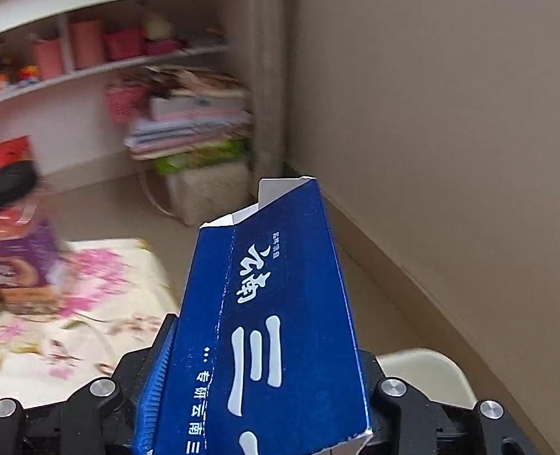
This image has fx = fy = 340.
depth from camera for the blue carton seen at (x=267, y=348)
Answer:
It's about 8.5 cm away.
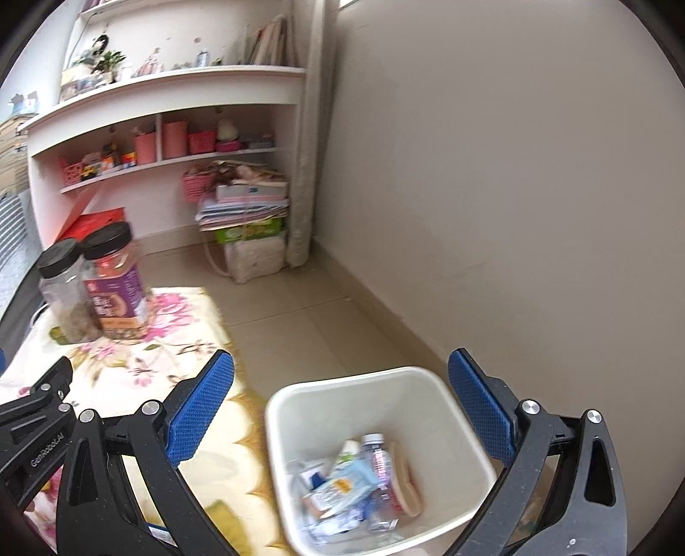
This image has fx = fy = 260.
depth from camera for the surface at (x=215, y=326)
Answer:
It's about 40.1 cm away.
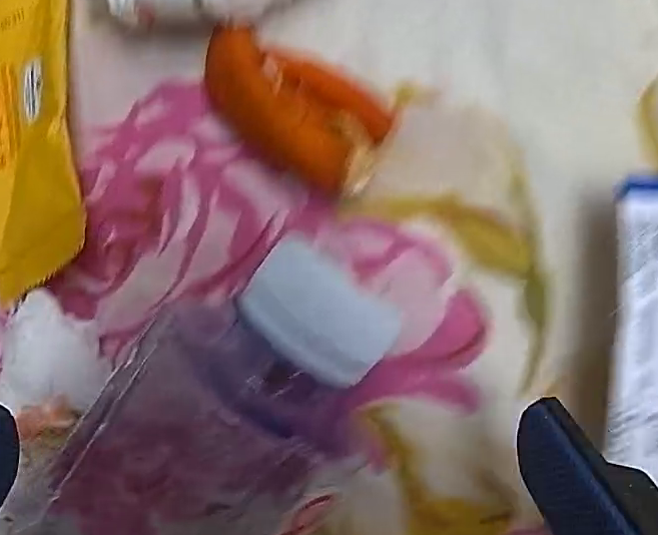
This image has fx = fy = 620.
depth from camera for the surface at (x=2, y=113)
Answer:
It's about 19.4 cm away.
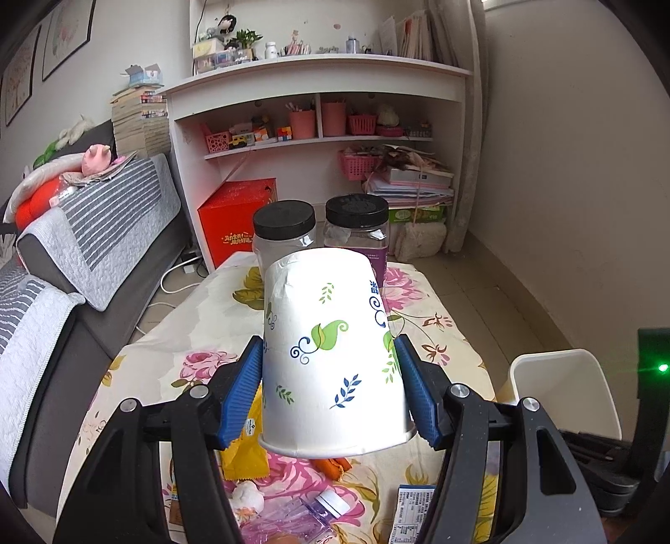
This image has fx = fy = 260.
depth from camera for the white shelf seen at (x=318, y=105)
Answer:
It's about 85.5 cm away.
